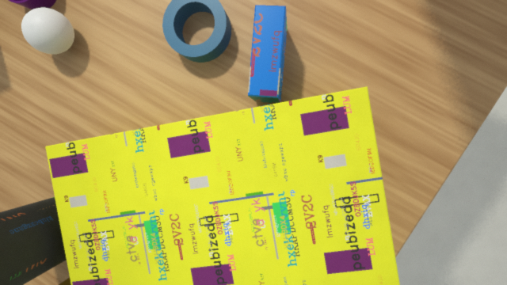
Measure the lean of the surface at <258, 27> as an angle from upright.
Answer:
About 89°
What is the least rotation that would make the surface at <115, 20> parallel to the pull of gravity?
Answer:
About 90°
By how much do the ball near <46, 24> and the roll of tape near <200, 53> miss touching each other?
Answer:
About 79 millimeters
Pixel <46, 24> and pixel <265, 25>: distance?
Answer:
About 168 millimeters
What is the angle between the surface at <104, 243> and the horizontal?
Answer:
About 0°
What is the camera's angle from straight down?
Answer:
About 8°
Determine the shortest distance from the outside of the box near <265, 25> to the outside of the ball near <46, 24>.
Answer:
About 152 millimeters
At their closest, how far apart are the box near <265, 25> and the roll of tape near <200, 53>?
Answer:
About 24 millimeters
